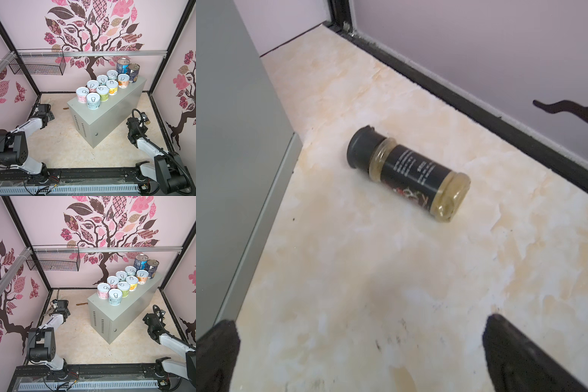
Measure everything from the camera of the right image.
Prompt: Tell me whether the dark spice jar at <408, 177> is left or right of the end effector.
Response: right

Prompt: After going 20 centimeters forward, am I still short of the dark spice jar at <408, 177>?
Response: no

